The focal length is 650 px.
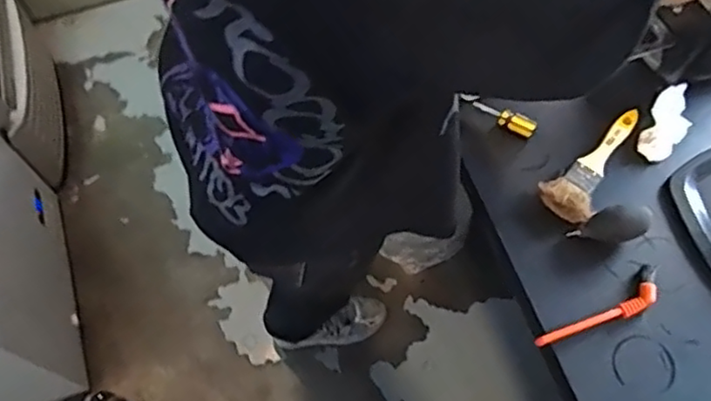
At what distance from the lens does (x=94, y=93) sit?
1989mm

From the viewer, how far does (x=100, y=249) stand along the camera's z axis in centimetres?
176.3

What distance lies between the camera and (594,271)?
0.72m

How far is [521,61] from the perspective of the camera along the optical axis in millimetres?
465

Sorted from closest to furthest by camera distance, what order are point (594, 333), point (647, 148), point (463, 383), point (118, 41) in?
point (594, 333) → point (647, 148) → point (463, 383) → point (118, 41)

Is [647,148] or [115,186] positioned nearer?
[647,148]

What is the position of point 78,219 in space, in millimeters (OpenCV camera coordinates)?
(-770, 52, 1797)

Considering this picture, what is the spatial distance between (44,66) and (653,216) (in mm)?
1876

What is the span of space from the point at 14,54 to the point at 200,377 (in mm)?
971

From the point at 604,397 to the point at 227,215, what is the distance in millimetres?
439

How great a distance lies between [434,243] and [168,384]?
752 millimetres

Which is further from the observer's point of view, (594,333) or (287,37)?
(594,333)

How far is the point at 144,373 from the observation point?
1.60m

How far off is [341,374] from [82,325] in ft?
2.24

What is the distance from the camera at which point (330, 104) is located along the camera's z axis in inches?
18.32

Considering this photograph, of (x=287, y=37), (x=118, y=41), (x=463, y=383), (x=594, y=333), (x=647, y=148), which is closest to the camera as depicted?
(x=287, y=37)

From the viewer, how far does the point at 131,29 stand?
206.2 centimetres

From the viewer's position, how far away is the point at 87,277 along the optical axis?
1.73m

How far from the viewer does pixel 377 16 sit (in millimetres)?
395

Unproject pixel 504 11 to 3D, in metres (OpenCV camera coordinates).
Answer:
(0.094, -0.119, 0.409)

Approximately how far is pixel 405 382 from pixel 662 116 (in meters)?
1.00

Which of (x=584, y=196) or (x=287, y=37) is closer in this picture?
(x=287, y=37)

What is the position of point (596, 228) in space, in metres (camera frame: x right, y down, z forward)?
(0.271, 0.032, 0.726)
